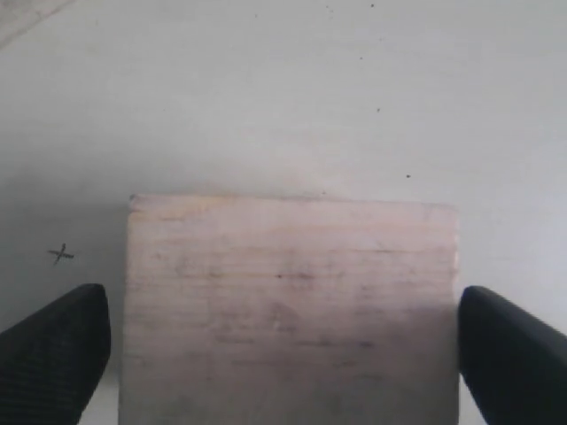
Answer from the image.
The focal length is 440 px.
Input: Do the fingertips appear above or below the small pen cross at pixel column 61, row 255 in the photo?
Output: below
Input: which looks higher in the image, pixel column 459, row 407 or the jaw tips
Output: the jaw tips
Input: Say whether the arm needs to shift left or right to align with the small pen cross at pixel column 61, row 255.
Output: left
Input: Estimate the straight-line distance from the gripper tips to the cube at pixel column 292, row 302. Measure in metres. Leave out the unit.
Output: 0.017
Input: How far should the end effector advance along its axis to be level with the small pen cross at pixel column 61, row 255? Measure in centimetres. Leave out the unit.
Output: 5.8
